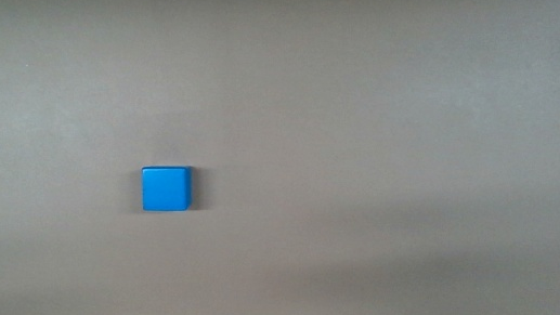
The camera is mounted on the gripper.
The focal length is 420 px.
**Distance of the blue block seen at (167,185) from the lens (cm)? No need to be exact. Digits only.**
46

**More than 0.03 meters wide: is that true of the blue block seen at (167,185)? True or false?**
true

